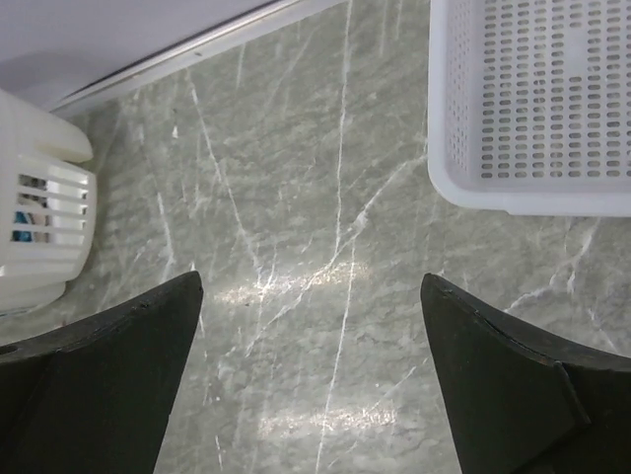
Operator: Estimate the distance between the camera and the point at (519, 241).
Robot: 38.6 cm
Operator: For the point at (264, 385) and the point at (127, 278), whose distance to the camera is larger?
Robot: The point at (127, 278)
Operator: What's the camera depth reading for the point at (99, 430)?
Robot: 8.4 cm
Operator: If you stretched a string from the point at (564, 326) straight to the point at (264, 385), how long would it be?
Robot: 32.7 cm
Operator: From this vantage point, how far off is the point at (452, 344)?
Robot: 11.6 cm
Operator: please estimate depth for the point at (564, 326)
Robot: 36.6 cm
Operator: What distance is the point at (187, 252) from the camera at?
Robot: 51.2 cm
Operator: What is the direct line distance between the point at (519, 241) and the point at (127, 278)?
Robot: 49.8 cm
